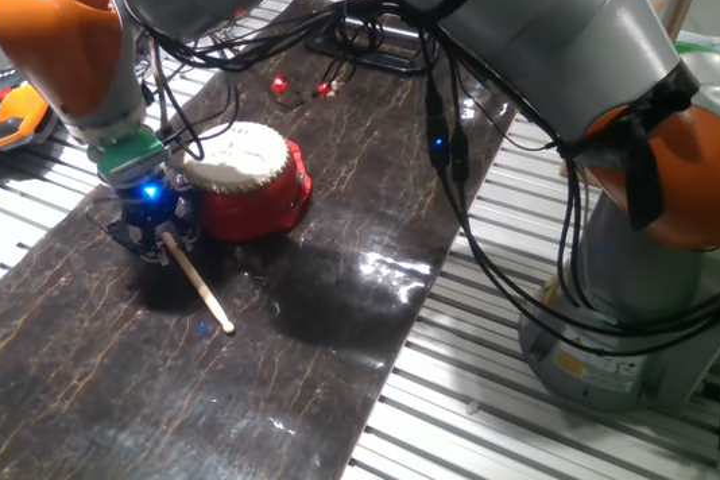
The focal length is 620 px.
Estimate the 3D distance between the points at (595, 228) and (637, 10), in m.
0.267
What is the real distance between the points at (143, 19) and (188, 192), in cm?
35.5
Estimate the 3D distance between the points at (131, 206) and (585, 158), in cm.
58.6
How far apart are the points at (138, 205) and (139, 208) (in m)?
0.005
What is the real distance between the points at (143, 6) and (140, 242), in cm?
42.6
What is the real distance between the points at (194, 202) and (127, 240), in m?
0.110
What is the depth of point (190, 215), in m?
0.928
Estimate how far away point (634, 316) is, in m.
0.659
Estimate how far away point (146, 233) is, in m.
0.894
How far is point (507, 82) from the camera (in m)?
0.540
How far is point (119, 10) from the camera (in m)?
0.699
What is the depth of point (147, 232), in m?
0.894
